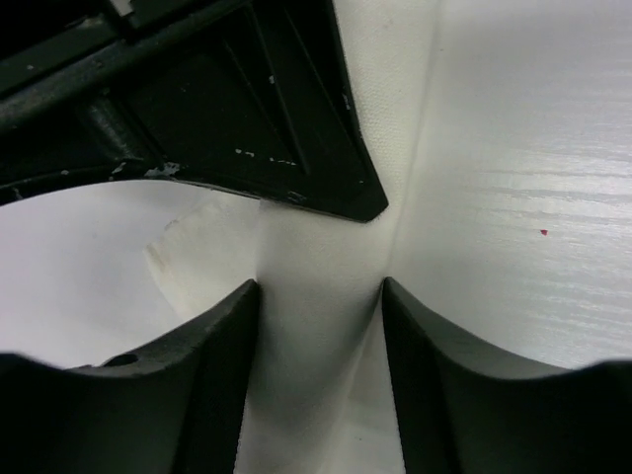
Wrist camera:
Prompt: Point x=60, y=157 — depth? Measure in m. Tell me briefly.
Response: Point x=60, y=157 appears at a camera distance of 0.071 meters.

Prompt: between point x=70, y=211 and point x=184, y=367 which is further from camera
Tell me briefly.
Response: Of the two, point x=70, y=211 and point x=184, y=367, the farther is point x=70, y=211.

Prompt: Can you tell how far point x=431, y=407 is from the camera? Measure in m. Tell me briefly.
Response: Relative to the camera, point x=431, y=407 sits at a depth of 0.086 meters.

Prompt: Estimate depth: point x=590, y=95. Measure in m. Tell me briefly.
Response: Relative to the camera, point x=590, y=95 sits at a depth of 0.129 meters.

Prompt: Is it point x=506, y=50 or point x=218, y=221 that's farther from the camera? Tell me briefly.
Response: Of point x=506, y=50 and point x=218, y=221, the one farther from the camera is point x=218, y=221.

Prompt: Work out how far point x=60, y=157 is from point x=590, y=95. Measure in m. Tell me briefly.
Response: Taking depth into account, point x=60, y=157 and point x=590, y=95 are 0.154 meters apart.

